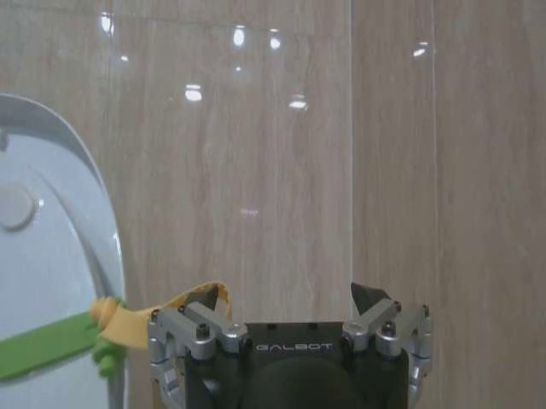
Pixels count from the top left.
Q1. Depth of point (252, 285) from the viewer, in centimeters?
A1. Around 55.6 centimeters.

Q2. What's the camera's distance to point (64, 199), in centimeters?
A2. Around 25.1 centimeters.

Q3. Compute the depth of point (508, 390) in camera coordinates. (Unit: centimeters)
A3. Around 23.7 centimeters.

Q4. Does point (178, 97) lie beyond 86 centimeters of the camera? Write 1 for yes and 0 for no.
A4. 0

